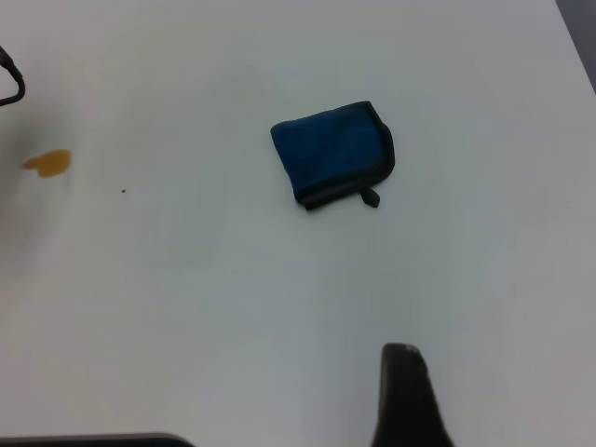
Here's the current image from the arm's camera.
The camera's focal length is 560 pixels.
To close the gap between the rag and the stain by moving only the stain, which way should the arm slide it in the image, right or left? Return JSON.
=> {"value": "right"}
If I'm facing the camera, should I look to my right or left of the rag to find the stain? Return JSON.
=> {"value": "right"}
